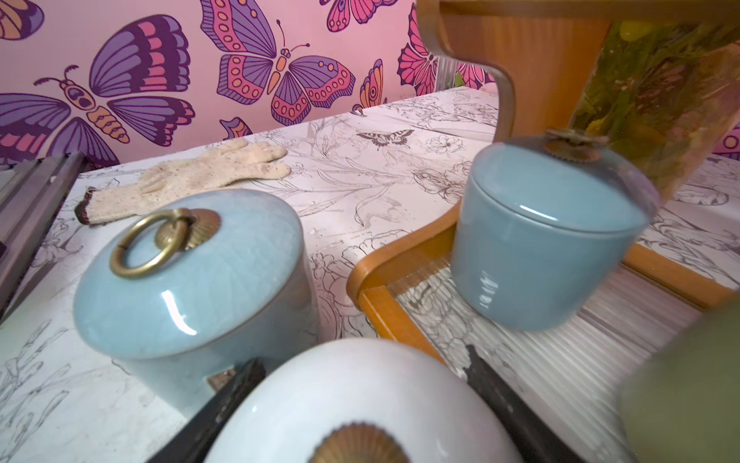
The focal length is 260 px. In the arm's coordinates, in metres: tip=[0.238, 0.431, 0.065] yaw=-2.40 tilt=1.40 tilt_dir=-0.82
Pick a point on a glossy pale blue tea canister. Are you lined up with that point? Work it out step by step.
Glossy pale blue tea canister: at (194, 298)
Where the gripper would land if lowered straight down: (368, 435)
Offset right in the image: about -0.056 m
Offset up in the image: about 0.009 m
Image right, in the arm's axes = (cos(yaw), sin(yaw)) = (cos(-2.40), sin(-2.40)) = (-0.737, -0.675)
Image up, in the arm's axes = (-sin(yaw), cos(yaw)) = (0.675, -0.737)
Move = offset right * image right + offset up * image up = -0.056 * (-0.737, -0.675) + 0.009 * (0.675, -0.737) = (0.047, 0.031) m
New position = tip + move = (0.238, 0.431) + (0.047, 0.031) = (0.285, 0.462) m
Length of the move = sqrt(0.047^2 + 0.031^2) = 0.056 m
Lined up (within 0.02 m)? 0.056 >= 0.02, so no
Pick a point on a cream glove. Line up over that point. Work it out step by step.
Cream glove: at (235, 161)
Where the gripper would land if lowered straight down: (368, 435)
Offset right in the image: about -0.170 m
Offset up in the image: about 0.269 m
Image right, in the arm's axes = (cos(yaw), sin(yaw)) = (cos(-2.40), sin(-2.40)) = (-0.737, -0.675)
Image up, in the arm's axes = (-sin(yaw), cos(yaw)) = (0.675, -0.737)
Move = offset right * image right + offset up * image up = -0.170 * (-0.737, -0.675) + 0.269 * (0.675, -0.737) = (0.307, -0.084) m
New position = tip + move = (0.238, 0.431) + (0.307, -0.084) = (0.545, 0.347) m
Length of the move = sqrt(0.307^2 + (-0.084)^2) = 0.318 m
Lined up before the move (within 0.02 m)? 0.318 >= 0.02, so no
